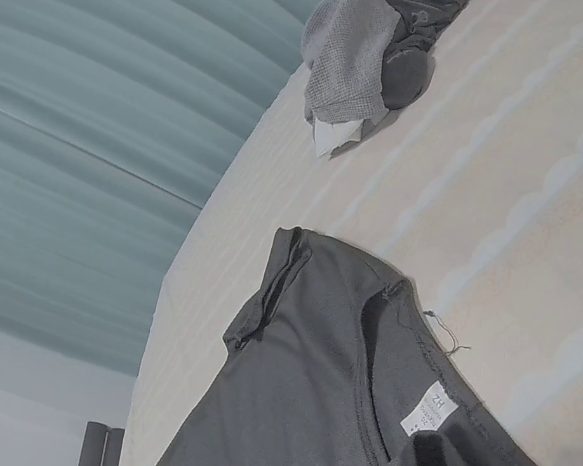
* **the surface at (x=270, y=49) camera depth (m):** 1.40
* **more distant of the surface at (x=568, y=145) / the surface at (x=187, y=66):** surface at (x=187, y=66)
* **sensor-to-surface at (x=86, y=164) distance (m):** 1.53
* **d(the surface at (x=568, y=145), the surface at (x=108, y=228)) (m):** 1.95
